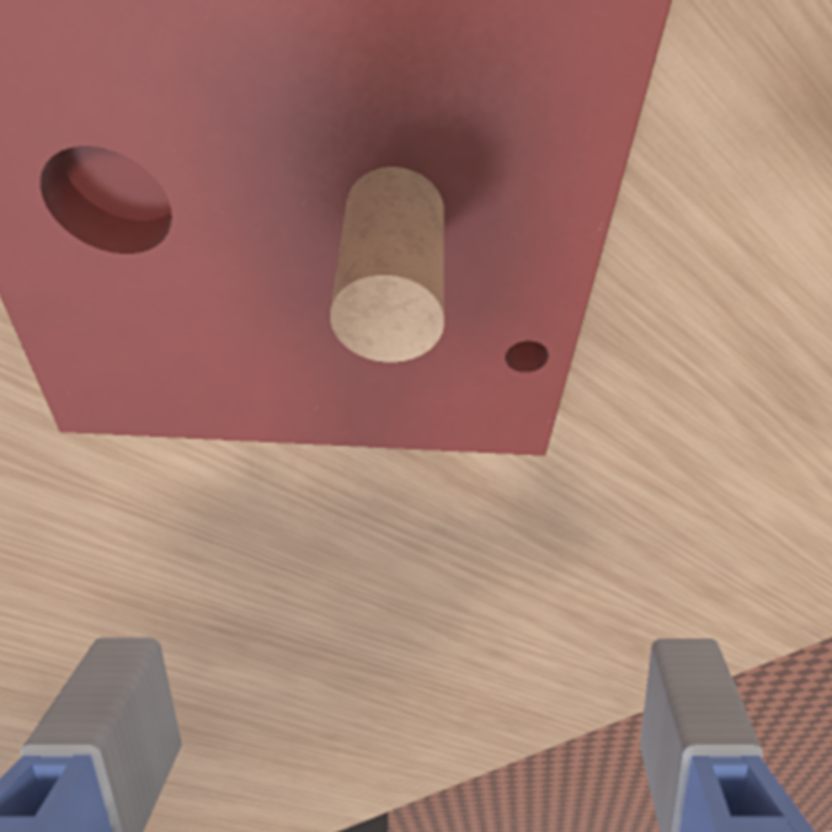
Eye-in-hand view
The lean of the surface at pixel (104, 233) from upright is 0°.
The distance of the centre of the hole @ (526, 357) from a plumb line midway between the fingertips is 1.1 in.
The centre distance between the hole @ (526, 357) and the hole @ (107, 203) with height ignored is 3.6 in.
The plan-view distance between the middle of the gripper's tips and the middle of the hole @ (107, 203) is 2.5 in.
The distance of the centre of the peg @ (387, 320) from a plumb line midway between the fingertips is 0.9 in.
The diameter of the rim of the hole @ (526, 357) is 0.4 in.
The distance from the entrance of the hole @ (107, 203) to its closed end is 0.5 in.
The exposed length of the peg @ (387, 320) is 1.3 in.
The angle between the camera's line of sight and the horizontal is 42°.
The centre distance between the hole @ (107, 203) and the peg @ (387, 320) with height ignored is 2.1 in.
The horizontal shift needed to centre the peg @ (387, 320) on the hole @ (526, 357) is 1.9 in.
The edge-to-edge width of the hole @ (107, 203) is 0.9 in.
